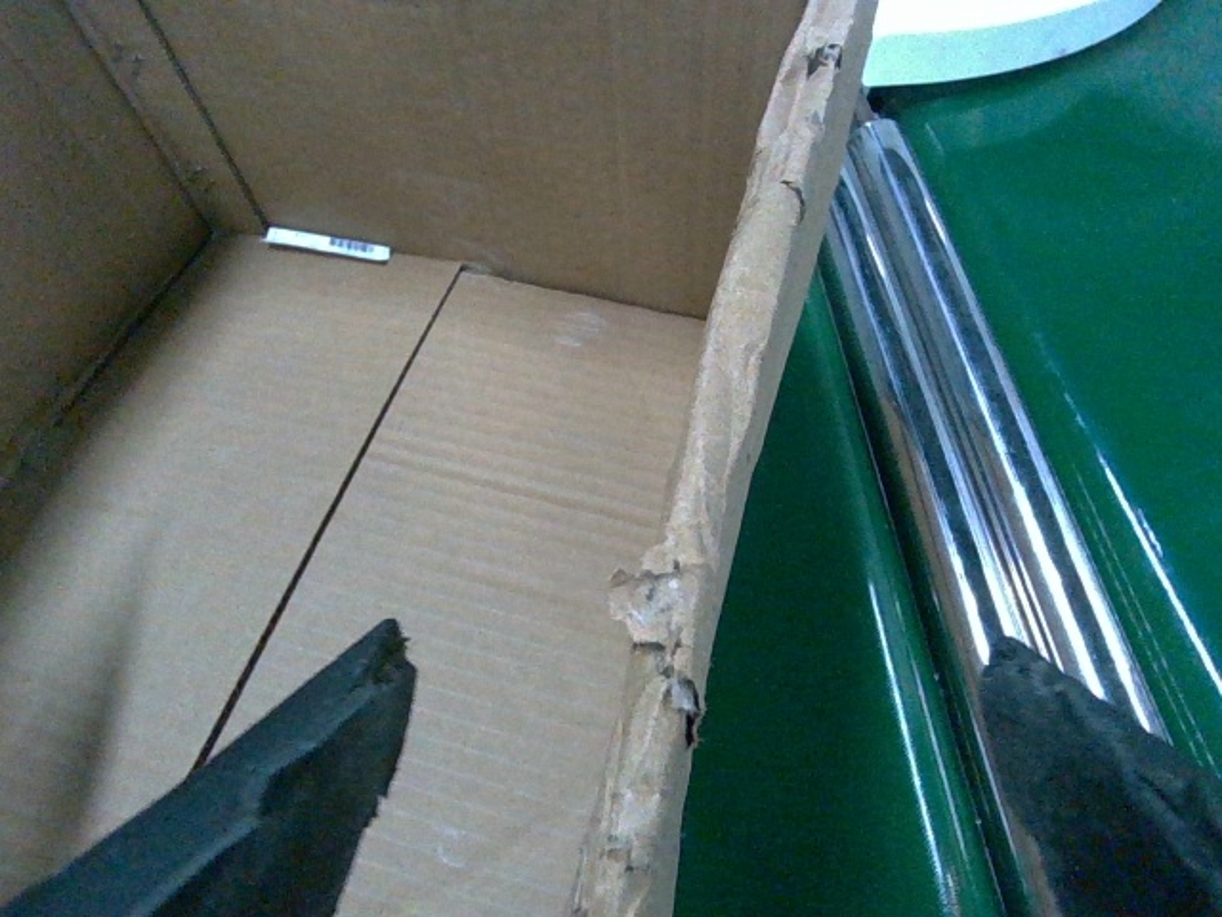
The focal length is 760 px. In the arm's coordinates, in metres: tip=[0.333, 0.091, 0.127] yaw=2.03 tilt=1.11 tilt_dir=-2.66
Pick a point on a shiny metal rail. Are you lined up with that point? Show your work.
Shiny metal rail: at (936, 440)
Going straight down, the gripper lands at: (692, 649)
Error right in the picture ≈ 0.117 m
Error up in the picture ≈ 0.161 m
Picture right, in the arm's axes = (cos(yaw), sin(yaw)) = (cos(2.03), sin(2.03)) = (-0.443, 0.896)
Picture up, in the arm's axes = (-sin(yaw), cos(yaw)) = (-0.896, -0.443)
Move = error right × picture right + error up × picture up = 0.117 × (-0.443, 0.896) + 0.161 × (-0.896, -0.443) = (-0.196, 0.034) m
Target = tip + move = (0.333, 0.091) + (-0.196, 0.034) = (0.137, 0.125) m
Distance to move = √((-0.196)² + 0.034²) = 0.199 m
Lined up (within 0.02 m)? 0.199 ≥ 0.02, so no
